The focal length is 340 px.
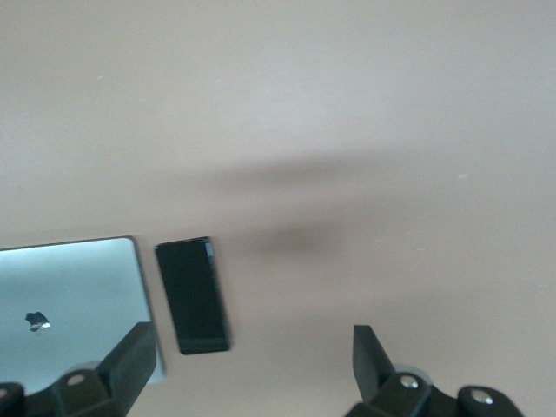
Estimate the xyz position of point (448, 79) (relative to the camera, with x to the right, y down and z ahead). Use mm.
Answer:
(190, -147, 376)

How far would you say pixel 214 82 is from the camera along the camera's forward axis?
0.39 meters

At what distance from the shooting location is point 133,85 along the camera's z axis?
391 mm

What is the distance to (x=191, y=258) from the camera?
427 mm

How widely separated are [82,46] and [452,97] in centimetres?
42.8

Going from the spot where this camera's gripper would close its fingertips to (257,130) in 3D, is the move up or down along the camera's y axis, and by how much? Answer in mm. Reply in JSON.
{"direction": "up", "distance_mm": 153}

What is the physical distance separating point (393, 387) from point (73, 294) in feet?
1.51

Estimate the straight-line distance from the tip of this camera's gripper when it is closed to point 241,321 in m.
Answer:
0.30

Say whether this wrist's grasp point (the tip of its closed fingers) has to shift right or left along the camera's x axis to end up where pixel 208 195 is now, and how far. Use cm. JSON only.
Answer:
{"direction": "left", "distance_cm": 7.8}

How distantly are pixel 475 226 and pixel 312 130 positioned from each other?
0.23 metres

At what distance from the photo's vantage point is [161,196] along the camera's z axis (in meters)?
0.42

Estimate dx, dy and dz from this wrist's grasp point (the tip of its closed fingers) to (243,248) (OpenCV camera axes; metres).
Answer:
(-0.036, -0.011, 0.264)

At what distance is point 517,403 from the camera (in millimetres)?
459

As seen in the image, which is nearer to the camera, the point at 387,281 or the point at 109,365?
the point at 109,365

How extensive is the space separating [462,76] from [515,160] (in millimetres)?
118

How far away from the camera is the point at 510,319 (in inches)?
17.07

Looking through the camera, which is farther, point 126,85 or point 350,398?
point 350,398

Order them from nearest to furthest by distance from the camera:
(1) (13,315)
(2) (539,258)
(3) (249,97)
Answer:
(3) (249,97)
(2) (539,258)
(1) (13,315)

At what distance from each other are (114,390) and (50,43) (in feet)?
1.40

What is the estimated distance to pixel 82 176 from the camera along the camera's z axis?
41.6 centimetres

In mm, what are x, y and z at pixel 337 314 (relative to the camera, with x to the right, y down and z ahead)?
(75, 137, 442)

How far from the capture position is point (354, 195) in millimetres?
408

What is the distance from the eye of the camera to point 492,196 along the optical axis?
0.40 metres

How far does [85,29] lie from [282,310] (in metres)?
0.41

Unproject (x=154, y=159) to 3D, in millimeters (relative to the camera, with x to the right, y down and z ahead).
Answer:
(-153, -61, 408)

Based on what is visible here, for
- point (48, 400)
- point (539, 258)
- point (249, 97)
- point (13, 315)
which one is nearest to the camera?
point (48, 400)
